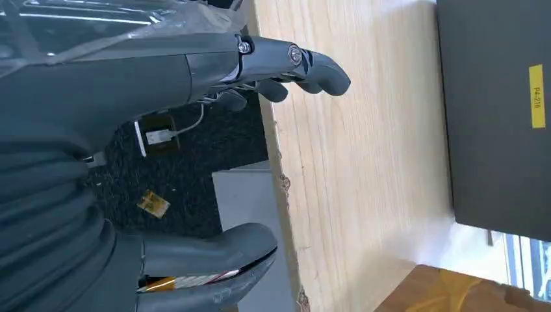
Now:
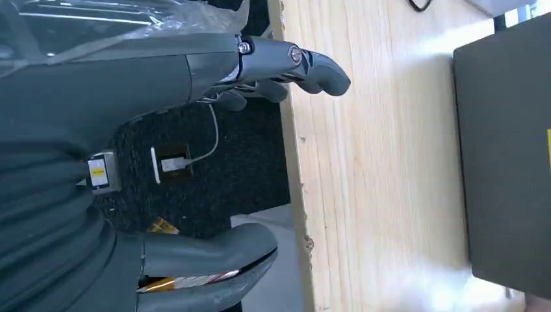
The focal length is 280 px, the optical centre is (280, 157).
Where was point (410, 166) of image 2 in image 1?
[391, 113]
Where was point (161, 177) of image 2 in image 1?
[147, 150]
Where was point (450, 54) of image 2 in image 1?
[433, 1]
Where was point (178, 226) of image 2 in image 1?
[168, 198]
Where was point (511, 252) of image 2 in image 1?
[491, 196]
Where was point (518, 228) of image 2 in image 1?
[498, 171]
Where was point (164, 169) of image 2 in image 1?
[150, 142]
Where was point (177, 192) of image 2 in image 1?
[165, 165]
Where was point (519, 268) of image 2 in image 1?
[499, 210]
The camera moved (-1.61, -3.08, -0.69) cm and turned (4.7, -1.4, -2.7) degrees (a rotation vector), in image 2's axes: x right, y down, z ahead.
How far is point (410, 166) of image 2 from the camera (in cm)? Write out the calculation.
In image 1: (391, 113)
Lens distortion: small
With the camera's turn undone = (391, 113) rotated by (-4.7, 1.4, 2.7) degrees = (399, 141)
Parallax in y = 141 - 166 = -25 px
Pixels from centre = 141 - 157 = -16 px
Depth = (focal length * move down - pixels from centre * move ahead) / parallax = (280 * (-3.08) - (-16) * (-0.69)) / (-25) = (-862.4 - 11.04) / (-25) = -873.44 / (-25) = 34.9 cm
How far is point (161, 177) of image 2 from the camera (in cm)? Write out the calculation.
In image 1: (147, 150)
Lens distortion: small
With the camera's turn undone = (147, 150) rotated by (-4.7, 1.4, 2.7) degrees = (155, 167)
Parallax in y = 167 - 177 = -10 px
Pixels from centre = 167 - 157 = 10 px
Depth = (focal length * move down - pixels from centre * move ahead) / parallax = (280 * (-3.08) - 10 * (-0.69)) / (-10) = (-862.4 - (-6.9)) / (-10) = -855.5 / (-10) = 85.5 cm
